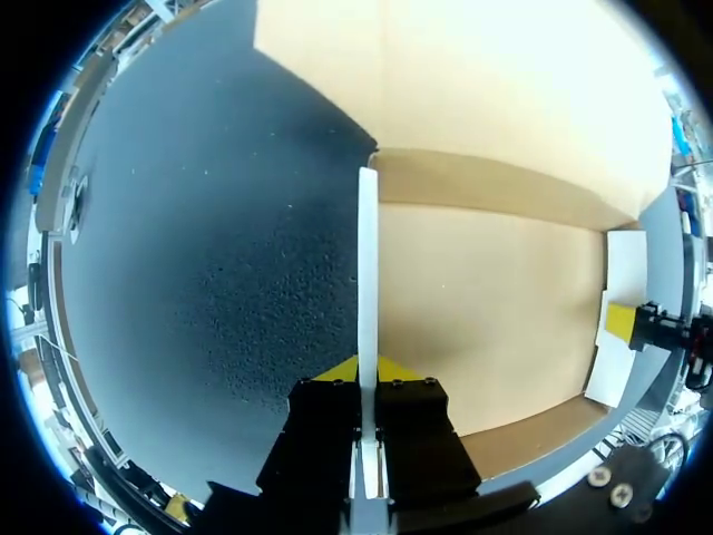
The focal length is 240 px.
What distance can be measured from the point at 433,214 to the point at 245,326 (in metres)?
0.112

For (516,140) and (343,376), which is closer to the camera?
(343,376)

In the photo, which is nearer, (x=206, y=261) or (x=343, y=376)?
(x=343, y=376)

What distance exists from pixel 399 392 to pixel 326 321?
0.052 metres

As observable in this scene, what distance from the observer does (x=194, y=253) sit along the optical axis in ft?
0.357

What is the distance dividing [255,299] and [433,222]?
9.7 cm

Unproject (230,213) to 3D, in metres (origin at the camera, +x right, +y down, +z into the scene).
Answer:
(-0.073, -0.033, 0.108)

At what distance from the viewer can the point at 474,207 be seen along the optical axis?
0.106m

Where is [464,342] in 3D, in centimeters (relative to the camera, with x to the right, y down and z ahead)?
(5.0, 3.4, 10.9)

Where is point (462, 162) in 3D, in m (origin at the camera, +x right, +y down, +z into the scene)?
(0.050, -0.059, 0.104)

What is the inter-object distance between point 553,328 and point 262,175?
7.52 inches

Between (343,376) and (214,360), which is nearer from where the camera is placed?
(343,376)

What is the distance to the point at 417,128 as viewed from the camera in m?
0.106

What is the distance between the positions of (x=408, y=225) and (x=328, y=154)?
0.179 feet

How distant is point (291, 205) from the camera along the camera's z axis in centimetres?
10.8

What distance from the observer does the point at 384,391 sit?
7.4cm

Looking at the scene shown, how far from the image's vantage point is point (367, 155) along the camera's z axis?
0.351ft

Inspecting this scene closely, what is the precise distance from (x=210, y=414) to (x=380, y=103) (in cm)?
22.6

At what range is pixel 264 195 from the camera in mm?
107

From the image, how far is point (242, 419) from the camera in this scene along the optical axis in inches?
4.54

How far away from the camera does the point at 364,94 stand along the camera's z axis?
0.344 ft
